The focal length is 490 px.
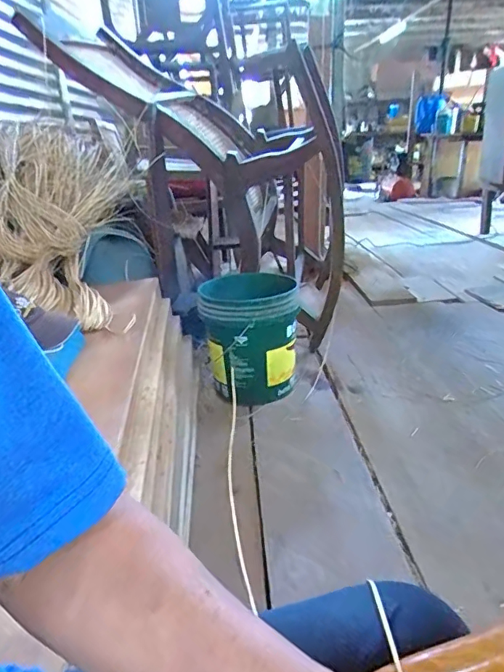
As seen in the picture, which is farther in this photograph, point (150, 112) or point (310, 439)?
point (150, 112)

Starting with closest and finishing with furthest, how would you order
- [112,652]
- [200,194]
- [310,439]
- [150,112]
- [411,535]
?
[112,652] < [411,535] < [310,439] < [150,112] < [200,194]

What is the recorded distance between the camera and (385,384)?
1484 mm

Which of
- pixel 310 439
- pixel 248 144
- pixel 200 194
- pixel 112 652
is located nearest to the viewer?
pixel 112 652

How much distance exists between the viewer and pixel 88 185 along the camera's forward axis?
155.6 centimetres

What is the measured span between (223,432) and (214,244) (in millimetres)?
1143

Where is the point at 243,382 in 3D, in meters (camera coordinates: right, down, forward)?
(-0.024, 0.134, 1.392)

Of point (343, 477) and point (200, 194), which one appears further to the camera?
point (200, 194)

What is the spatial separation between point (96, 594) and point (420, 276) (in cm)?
255.5

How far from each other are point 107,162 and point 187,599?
5.360 feet

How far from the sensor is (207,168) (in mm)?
1579

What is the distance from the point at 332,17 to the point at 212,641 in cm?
265.3

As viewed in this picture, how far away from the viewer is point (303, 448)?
1228 millimetres

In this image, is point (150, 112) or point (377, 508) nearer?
point (377, 508)

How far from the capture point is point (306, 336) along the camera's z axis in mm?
1799

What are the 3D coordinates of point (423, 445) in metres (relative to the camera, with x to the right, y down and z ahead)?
(0.422, 0.270, 1.203)

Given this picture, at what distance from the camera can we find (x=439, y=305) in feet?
6.819

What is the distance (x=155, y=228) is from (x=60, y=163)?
0.411 m

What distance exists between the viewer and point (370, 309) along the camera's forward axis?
7.137 ft

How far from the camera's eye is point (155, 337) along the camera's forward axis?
49.55 inches

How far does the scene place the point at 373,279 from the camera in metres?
2.614

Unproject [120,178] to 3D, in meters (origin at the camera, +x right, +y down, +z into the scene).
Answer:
(-0.439, -0.526, 1.622)

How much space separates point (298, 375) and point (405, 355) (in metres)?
0.364
